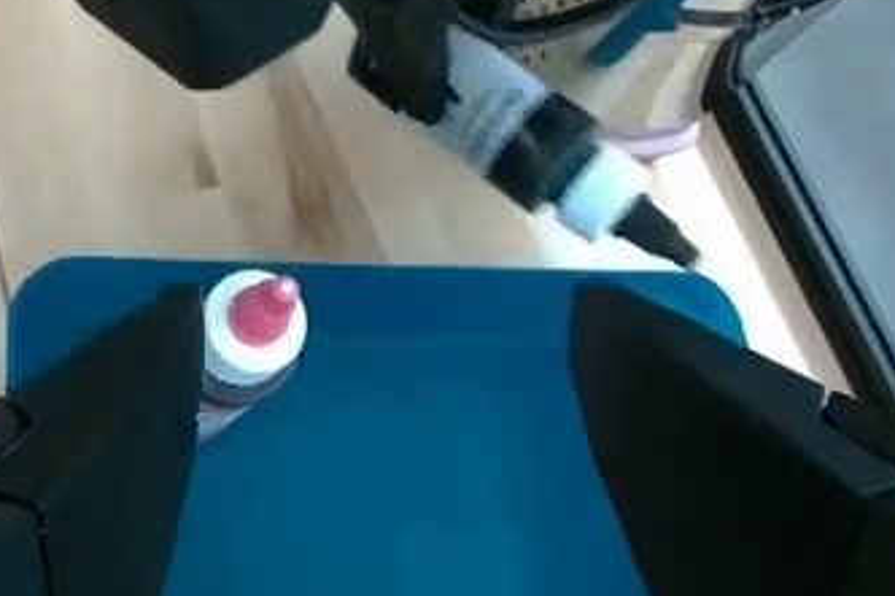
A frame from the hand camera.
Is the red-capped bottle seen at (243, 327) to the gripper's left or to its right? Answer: left
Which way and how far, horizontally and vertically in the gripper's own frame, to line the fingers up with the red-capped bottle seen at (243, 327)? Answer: left 30 mm, down 54 mm
